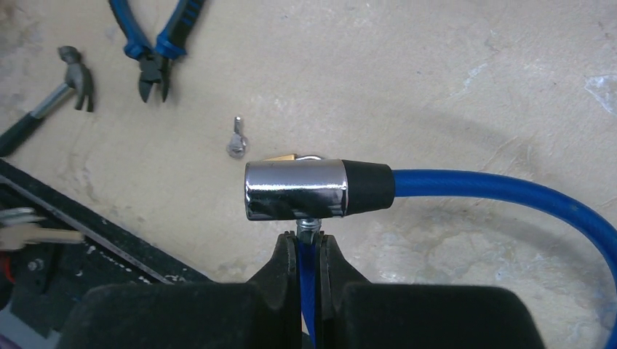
1. how much further back is the point at (321, 43) compared to the point at (570, 139)
Answer in cm. Leave out the unit.
4.7
2. how much further back is the point at (169, 169) compared to the point at (319, 277)
Answer in cm. Leave out the unit.
21.0
3. how much further back is the point at (171, 57) compared to the point at (529, 275)
Answer in cm. Leave out the unit.
6.7
4. From this vantage point, how far off is the small hammer near (69, 77), in cm? Leave out the unit.
31.0
5. What is the distance between the camera and the point at (116, 193), in cm? Leave out the unit.
31.9
6. How far apart, point to point, are the point at (321, 43) and the point at (171, 57), in cm? Leave out the unit.
13.5
